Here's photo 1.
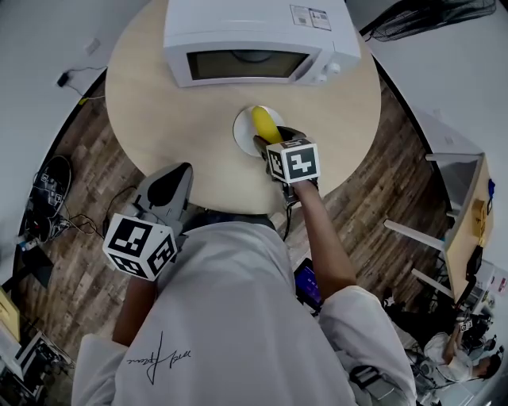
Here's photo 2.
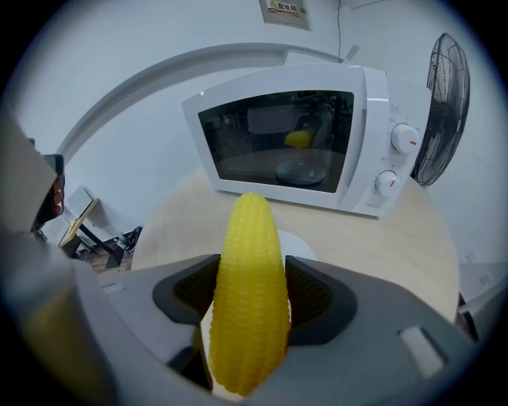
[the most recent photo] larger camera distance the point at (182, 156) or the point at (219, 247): the point at (182, 156)
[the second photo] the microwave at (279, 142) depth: 0.19 meters
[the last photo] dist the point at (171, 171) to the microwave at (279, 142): 0.69 meters
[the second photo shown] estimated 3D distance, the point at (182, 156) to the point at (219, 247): 0.66 meters
